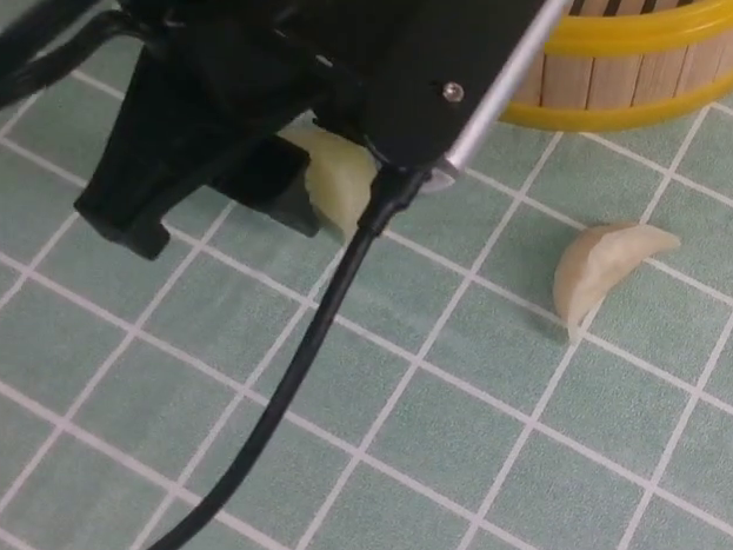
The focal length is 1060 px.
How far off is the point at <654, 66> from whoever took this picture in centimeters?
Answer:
39.5
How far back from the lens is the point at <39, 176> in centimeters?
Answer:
45.0
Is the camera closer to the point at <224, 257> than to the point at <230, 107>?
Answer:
no
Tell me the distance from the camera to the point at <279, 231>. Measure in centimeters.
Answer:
42.9
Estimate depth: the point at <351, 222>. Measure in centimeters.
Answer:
41.7
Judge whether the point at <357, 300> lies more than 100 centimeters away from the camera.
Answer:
no
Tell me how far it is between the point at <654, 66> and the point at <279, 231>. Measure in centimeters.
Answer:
16.0
